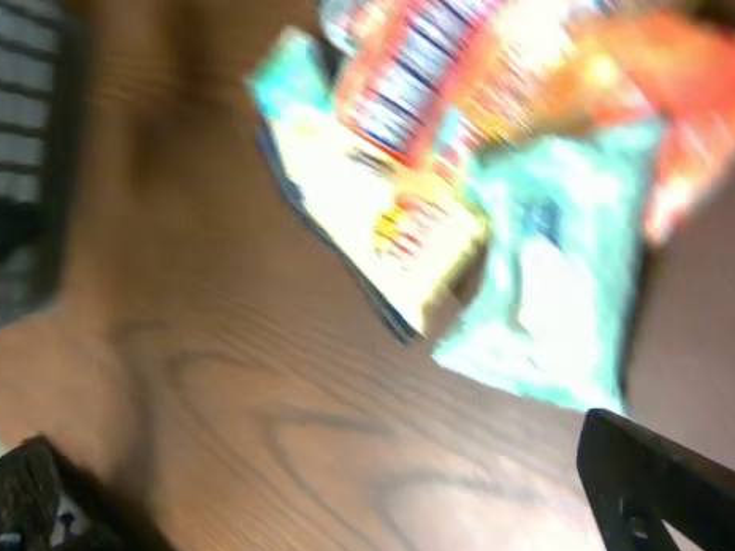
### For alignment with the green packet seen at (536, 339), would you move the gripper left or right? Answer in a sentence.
Pretty sure it's right.

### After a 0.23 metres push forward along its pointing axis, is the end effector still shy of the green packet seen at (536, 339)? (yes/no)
No

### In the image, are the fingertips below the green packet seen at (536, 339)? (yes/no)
Yes.

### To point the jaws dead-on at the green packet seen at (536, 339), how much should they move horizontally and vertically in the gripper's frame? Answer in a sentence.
Go 0.099 metres to the right and 0.041 metres down.

